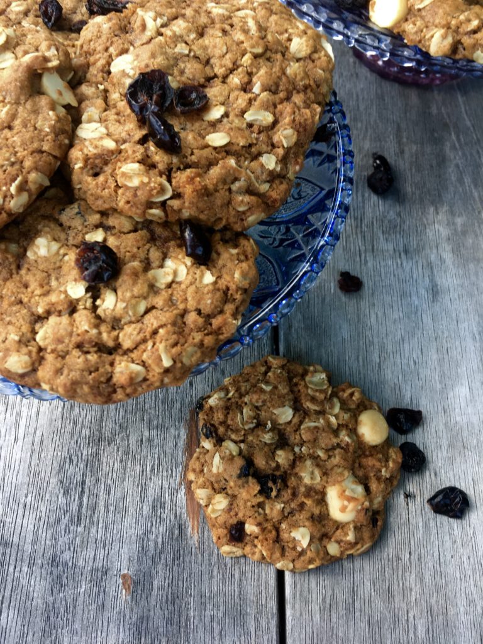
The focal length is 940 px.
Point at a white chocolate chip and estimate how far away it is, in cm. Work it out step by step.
Location: (345, 499)
Edges: (334, 520), (355, 477)
Size in pixels = sqrt((355 - 334)**2 + (520 - 477)**2) = 48 px
Physical size ~ 1.6 cm
Depth = focal length * physical size / size in pixels = 940 * 1.6 / 48 = 31.3 cm
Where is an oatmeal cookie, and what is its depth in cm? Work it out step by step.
Location: (292, 466)
Edges: (224, 381), (360, 553)
Size in pixels = sqrt((360 - 224)**2 + (553 - 381)**2) = 219 px
Physical size ~ 7.5 cm
Depth = focal length * physical size / size in pixels = 940 * 7.5 / 219 = 32.2 cm
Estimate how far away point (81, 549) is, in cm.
33.1
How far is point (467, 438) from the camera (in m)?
0.345
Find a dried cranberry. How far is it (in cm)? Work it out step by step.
Location: (149, 93)
Edges: (132, 111), (166, 74)
Size in pixels = sqrt((166 - 132)**2 + (111 - 74)**2) = 50 px
Physical size ~ 1.4 cm
Depth = focal length * physical size / size in pixels = 940 * 1.4 / 50 = 26.3 cm
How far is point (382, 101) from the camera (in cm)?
39.0
